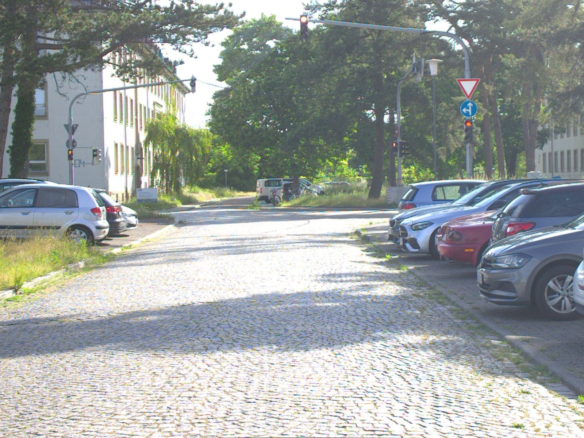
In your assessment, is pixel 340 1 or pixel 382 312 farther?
pixel 340 1

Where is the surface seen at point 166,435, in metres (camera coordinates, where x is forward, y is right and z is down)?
(7.47, -0.75, 1.28)

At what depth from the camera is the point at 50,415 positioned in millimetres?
8094

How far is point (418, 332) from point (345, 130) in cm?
6165

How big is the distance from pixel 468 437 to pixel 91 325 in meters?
6.82

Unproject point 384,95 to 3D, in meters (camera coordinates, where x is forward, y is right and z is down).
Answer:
(70.31, 5.22, -6.91)

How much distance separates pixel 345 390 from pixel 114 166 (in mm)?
69241

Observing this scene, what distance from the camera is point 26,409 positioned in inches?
330

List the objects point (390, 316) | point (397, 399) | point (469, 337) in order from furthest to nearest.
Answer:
point (390, 316) → point (469, 337) → point (397, 399)

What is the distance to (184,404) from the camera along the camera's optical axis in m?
8.44

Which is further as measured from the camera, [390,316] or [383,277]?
[383,277]

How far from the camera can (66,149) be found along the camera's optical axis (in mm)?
77053

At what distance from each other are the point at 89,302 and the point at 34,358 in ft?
17.0

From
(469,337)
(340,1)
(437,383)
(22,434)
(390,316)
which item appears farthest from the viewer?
(340,1)

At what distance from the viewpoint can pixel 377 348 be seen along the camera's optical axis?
37.1ft

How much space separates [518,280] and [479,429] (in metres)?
5.91

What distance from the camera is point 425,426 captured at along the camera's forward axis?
7.74m

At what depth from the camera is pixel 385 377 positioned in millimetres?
9755

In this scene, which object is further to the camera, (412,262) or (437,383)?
(412,262)

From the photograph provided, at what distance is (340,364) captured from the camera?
33.9 ft

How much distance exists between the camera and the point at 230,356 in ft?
35.0

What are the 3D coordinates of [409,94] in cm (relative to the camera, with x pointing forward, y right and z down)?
(6587, 620, -652)

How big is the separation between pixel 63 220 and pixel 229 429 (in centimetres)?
2114
